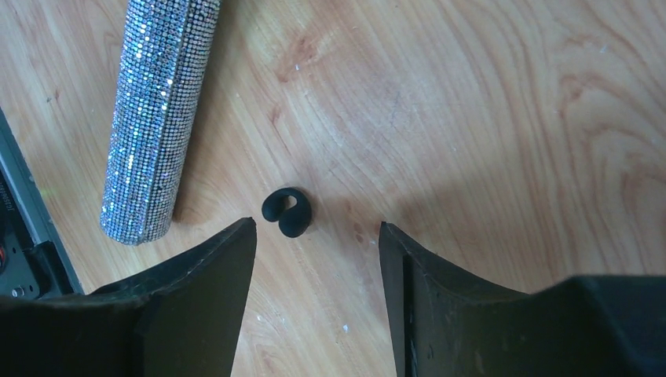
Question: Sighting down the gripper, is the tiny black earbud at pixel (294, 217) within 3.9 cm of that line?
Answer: Yes

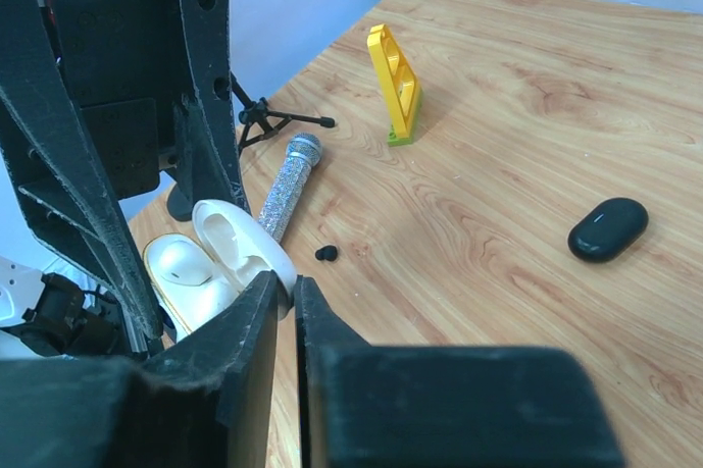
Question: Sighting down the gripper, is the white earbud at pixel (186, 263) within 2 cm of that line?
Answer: No

